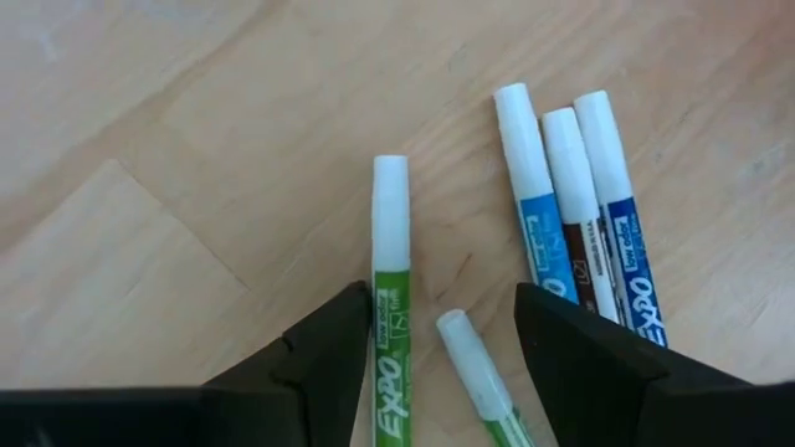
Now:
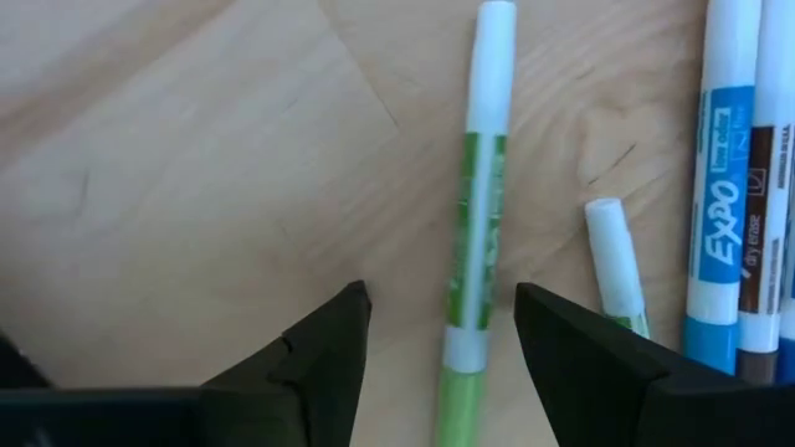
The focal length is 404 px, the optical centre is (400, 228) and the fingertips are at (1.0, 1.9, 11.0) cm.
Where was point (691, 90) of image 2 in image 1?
[507, 198]
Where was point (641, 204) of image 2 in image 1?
[490, 308]
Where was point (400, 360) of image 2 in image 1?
out of view
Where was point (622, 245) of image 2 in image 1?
[478, 351]
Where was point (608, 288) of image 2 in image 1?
[473, 394]
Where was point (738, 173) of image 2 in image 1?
[560, 269]
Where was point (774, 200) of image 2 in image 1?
[599, 286]
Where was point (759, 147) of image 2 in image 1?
[574, 241]
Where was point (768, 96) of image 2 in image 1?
[568, 198]
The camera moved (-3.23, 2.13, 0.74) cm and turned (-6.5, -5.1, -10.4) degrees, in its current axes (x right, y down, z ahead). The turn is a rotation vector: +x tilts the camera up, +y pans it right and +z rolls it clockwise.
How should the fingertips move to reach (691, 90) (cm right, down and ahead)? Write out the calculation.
Same point in image 1: (507, 198)
Lens distortion: small
With the camera's turn undone = (507, 198) rotated by (6.5, 5.1, 10.4) degrees = (556, 174)
Parallax in x = 556 - 691 = -135 px
Pixels from centre = 556 - 400 = 156 px
Depth = (focal length × move right - pixels from centre × move ahead) / parallax = (404 × (-3.23) - 156 × 0.74) / (-135) = (-1304.92 - 115.44) / (-135) = -1420.36 / (-135) = 10.5 cm
Right of the camera = (x - centre x) × depth / focal length = (691 - 400) × 10.5 / 404 = 7.6 cm
Down from the camera = (y - centre y) × depth / focal length = (90 - 228) × 10.5 / 404 = -3.6 cm
Offset = (right, down, depth) - fingertips = (7.6, -3.6, 10.5) - (1.0, 1.9, 11.0) = (6.6, -5.5, -0.5) cm
If I closed now, would that point be between the fingertips? no
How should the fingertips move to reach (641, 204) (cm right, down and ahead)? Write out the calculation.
Same point in image 1: (490, 308)
Lens distortion: small
With the camera's turn undone = (490, 308) rotated by (6.5, 5.1, 10.4) degrees = (514, 281)
Parallax in x = 514 - 641 = -127 px
Pixels from centre = 514 - 400 = 114 px
Depth = (focal length × move right - pixels from centre × move ahead) / parallax = (404 × (-3.23) - 114 × 0.74) / (-127) = (-1304.92 - 84.36) / (-127) = -1389.28 / (-127) = 10.9 cm
Right of the camera = (x - centre x) × depth / focal length = (641 - 400) × 10.9 / 404 = 6.5 cm
Down from the camera = (y - centre y) × depth / focal length = (204 - 228) × 10.9 / 404 = -0.6 cm
Offset = (right, down, depth) - fingertips = (6.5, -0.6, 10.9) - (1.0, 1.9, 11.0) = (5.5, -2.5, -0.1) cm
If I closed now, would that point be between the fingertips? no
